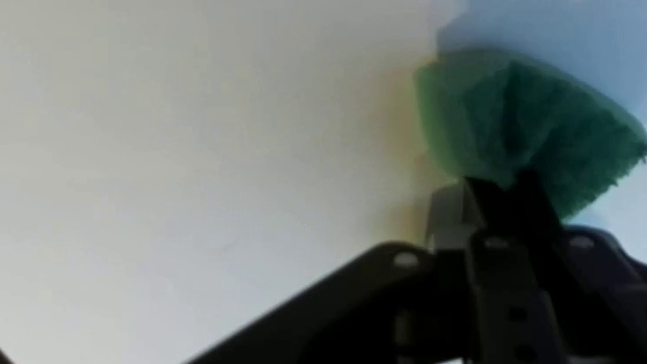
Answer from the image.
Q: How far off is the sponge at [587, 129] from whoever took this picture?
A: 154 mm.
Q: I'd like to know the distance between the surface at [357, 280] and the white tabletop at [164, 89].
A: 80 mm.
Q: Taking 100 mm as the threshold, is the white tabletop at [164, 89] beyond it from the camera? Return a boolean.
A: True
